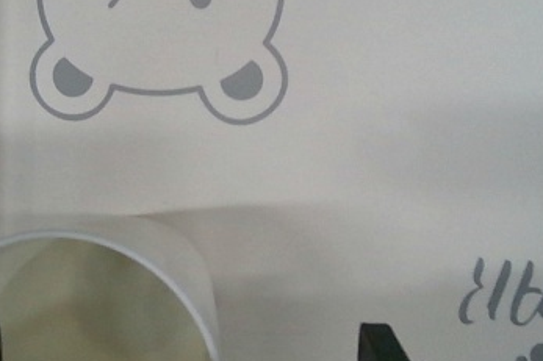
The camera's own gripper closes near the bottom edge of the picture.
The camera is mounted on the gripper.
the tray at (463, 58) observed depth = 8.3 inches.
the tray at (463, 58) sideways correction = 3.8 inches to the right.
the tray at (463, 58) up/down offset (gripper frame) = 3.2 inches up.
